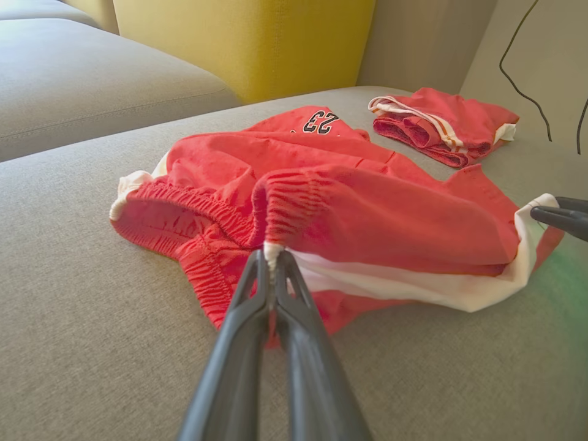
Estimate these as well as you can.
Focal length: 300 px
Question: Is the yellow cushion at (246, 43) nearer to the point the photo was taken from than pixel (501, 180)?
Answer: nope

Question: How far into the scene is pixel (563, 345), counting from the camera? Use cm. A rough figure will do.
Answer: 21 centimetres

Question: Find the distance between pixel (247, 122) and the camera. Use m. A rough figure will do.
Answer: 0.38 metres

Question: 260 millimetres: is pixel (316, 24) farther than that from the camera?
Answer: yep

